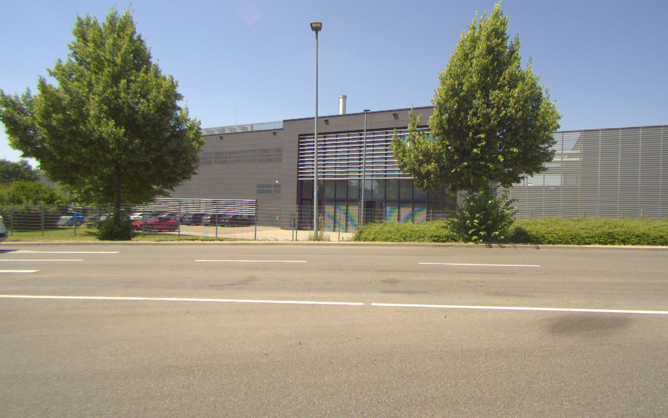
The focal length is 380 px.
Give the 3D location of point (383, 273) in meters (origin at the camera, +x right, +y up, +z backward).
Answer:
(1.03, -1.29, -7.89)

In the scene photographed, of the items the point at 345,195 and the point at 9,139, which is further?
the point at 345,195

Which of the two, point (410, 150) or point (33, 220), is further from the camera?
point (33, 220)

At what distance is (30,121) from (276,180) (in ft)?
104

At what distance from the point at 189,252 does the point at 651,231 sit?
18.6 metres

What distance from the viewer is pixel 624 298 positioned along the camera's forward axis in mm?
6077

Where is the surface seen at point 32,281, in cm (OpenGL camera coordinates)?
(-552, -128, -702)

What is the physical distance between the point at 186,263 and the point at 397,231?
1214 centimetres

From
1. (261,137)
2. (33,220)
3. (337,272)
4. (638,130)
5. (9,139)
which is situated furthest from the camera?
(261,137)

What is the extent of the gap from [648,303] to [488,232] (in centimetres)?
798

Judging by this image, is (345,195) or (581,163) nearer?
(581,163)

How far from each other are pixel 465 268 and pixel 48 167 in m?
18.0

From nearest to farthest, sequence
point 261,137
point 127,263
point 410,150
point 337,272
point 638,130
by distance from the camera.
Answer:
1. point 337,272
2. point 127,263
3. point 410,150
4. point 638,130
5. point 261,137

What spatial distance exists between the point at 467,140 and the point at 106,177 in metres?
15.3

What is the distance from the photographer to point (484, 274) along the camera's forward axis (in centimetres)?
799

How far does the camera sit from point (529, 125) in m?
13.9

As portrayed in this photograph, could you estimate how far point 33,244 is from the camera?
12.8m

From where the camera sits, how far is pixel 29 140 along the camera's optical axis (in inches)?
622

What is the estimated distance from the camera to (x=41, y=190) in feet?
104

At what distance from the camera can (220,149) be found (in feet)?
168

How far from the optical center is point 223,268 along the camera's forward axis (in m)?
8.56

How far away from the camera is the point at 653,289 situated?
22.2 feet

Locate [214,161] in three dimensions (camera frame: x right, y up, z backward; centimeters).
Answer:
(-1605, 609, -5151)
